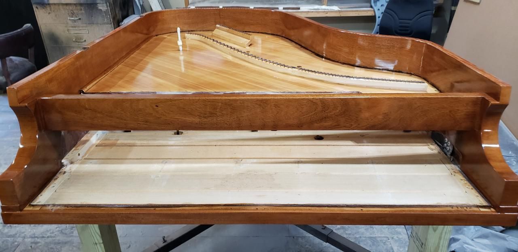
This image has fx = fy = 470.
From the lens, the light wood soundboard at (x=228, y=70) is about 1.84m away.
Relative to the camera, the unfinished wood panel at (x=262, y=171) sits at a depth of 1.35m.
In this image, the depth of the spot at (x=481, y=113) is roughly 1.19m.
Looking through the camera, the spot at (x=400, y=188) is about 1.27m away.
A straight line from the unfinished wood panel at (x=262, y=171) to the light wood soundboard at (x=228, y=70) would be 0.62m long.
The z-distance from the camera to the spot at (x=404, y=150) is 1.42m.
